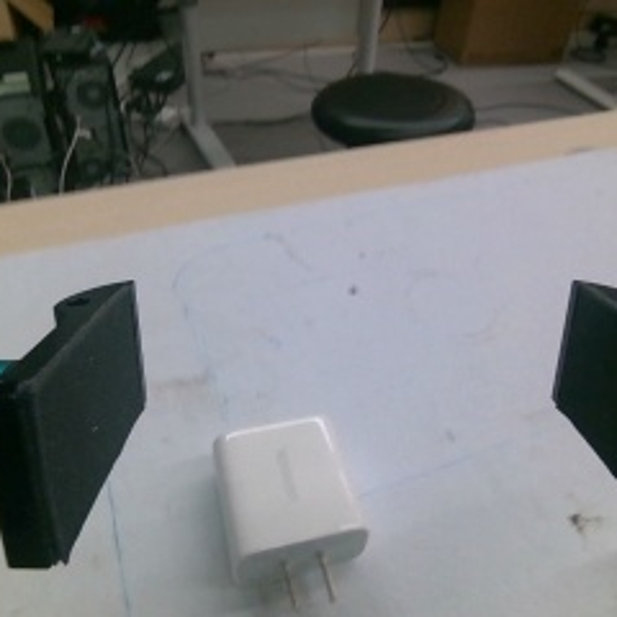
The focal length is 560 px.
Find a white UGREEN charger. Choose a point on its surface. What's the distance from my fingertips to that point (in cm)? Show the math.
Where the fingertips would meet: pixel (348, 345), depth: about 11.4 cm
White UGREEN charger: pixel (294, 523), depth: about 18.5 cm
Forward = object depth - fingertip depth = 18.5 - 11.4 = 7.1 cm
Right of the fingertips: about -1.2 cm
Down from the fingertips: about 6.4 cm
Distance = sqrt(forward^2 + right^2 + down^2) = sqrt(7.1^2 + (-1.2)^2 + 6.4^2) = 9.6 cm
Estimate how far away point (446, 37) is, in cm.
255.3
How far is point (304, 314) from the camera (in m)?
0.298
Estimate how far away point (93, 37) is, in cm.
152.5
